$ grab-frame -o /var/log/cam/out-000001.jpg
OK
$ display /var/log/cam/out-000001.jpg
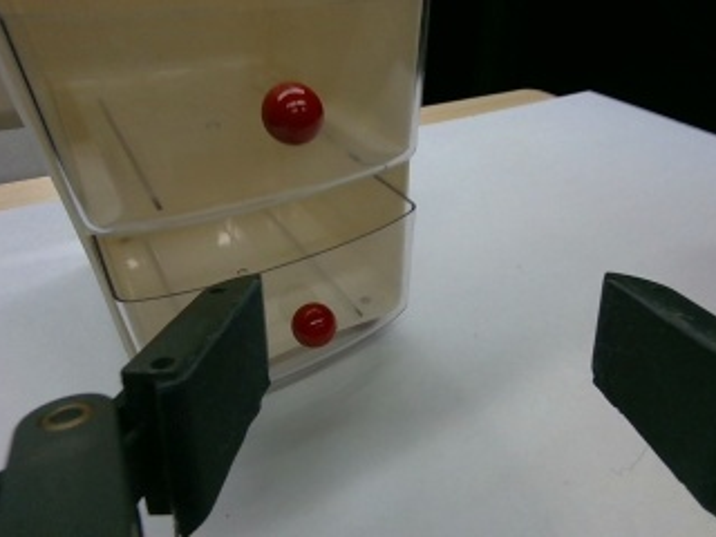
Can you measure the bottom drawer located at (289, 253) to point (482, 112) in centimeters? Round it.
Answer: 39
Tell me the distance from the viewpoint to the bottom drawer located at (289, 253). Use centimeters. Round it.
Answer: 29
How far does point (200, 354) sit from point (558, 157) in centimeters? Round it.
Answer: 45
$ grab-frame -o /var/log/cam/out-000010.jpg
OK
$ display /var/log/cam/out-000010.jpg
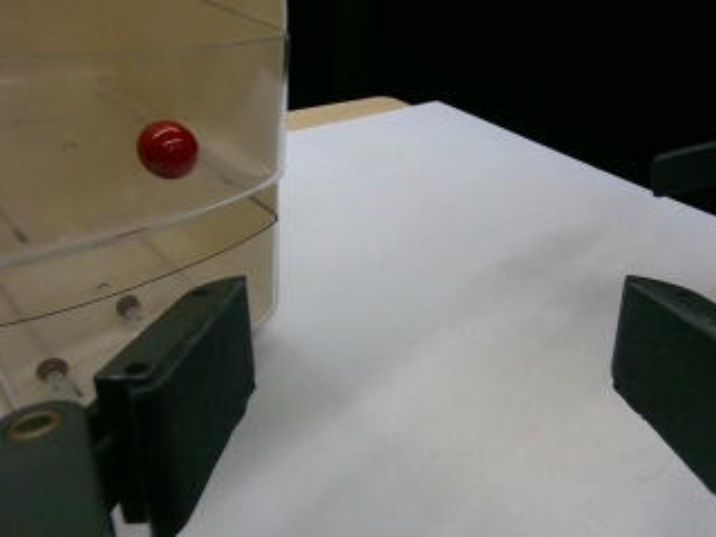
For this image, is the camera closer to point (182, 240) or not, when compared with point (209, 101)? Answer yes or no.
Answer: No.
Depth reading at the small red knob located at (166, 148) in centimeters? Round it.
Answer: 15
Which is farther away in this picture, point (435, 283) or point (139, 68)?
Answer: point (435, 283)
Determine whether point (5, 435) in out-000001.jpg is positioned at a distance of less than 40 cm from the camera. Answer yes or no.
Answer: Yes.
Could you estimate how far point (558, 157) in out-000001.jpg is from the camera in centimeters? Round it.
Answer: 45
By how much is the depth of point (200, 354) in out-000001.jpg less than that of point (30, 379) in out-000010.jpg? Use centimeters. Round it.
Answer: 11
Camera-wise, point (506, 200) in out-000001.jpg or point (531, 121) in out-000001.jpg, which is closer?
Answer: point (506, 200) in out-000001.jpg
